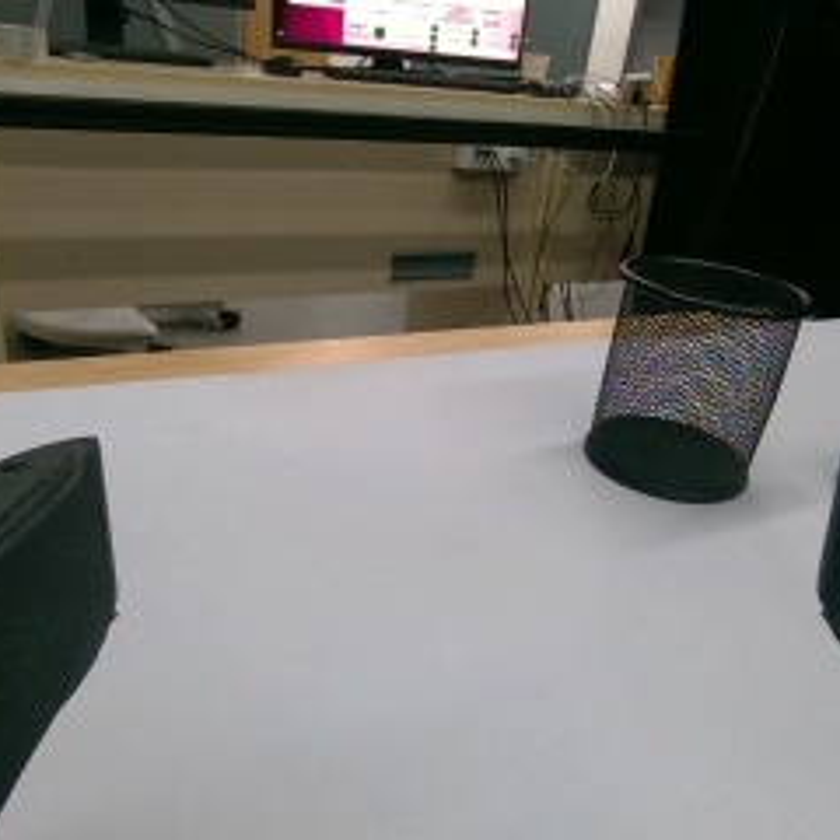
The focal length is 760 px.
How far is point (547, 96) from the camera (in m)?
1.77
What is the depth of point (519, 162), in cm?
165.6
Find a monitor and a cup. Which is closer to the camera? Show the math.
Monitor: pixel (421, 36), depth ≈ 178.0 cm
Cup: pixel (708, 323), depth ≈ 32.7 cm
Depths: 32.7 < 178.0
Closer: cup
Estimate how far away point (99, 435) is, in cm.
37.5
